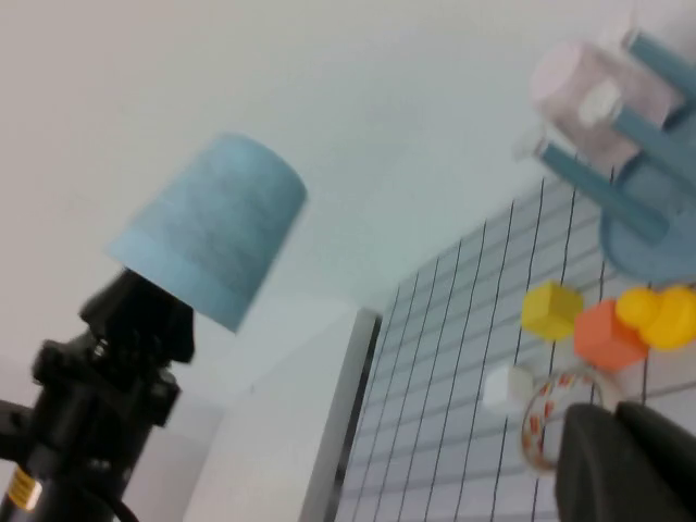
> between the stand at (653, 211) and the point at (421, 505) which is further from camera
the point at (421, 505)
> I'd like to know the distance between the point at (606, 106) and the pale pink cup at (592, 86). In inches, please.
2.0 in
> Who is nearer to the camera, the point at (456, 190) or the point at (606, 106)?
the point at (606, 106)
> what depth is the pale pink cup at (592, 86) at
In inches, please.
17.1 in
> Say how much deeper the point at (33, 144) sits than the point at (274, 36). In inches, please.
6.7 in
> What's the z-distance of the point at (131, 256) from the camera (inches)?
12.8 in
